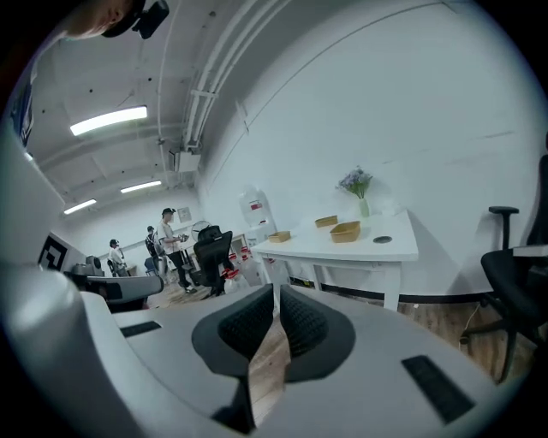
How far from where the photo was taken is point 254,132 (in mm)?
1511

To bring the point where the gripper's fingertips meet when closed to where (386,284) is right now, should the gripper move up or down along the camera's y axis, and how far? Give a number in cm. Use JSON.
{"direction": "down", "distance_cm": 16.0}

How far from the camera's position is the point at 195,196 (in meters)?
5.010

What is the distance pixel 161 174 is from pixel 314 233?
204.31 inches

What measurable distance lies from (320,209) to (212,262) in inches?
55.30

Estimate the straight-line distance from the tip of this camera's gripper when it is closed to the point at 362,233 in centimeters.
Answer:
60.0

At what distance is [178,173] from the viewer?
3826mm

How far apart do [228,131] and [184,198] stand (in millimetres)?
4038

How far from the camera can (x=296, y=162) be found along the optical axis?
3.880 ft

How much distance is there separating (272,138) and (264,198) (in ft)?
2.497

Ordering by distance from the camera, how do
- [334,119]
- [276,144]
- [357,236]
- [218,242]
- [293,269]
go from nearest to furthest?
1. [357,236]
2. [334,119]
3. [276,144]
4. [218,242]
5. [293,269]

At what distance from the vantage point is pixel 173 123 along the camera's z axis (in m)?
2.087

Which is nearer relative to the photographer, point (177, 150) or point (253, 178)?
point (253, 178)

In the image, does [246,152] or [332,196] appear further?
[246,152]

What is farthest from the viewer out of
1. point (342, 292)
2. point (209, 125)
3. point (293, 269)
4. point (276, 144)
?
point (209, 125)

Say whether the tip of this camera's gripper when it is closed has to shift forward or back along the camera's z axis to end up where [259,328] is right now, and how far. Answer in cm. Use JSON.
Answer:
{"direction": "back", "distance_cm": 2.5}

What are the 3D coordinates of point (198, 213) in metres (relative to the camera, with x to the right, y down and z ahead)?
(-3.283, -0.334, 5.027)

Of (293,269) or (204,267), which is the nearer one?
(204,267)

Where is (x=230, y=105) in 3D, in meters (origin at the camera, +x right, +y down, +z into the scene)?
(-0.791, -2.063, 1.772)

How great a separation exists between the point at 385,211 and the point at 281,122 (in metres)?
1.275

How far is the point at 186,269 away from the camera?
4.963ft

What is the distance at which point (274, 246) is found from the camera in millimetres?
806

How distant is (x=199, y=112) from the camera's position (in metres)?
1.655

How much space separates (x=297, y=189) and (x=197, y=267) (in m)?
2.062

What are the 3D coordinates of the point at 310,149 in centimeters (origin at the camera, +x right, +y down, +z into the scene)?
(31.2, -64.0, 103.7)

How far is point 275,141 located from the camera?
130.3 centimetres

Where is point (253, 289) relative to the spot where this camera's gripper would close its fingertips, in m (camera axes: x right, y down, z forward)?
(-0.012, 0.005, -0.005)
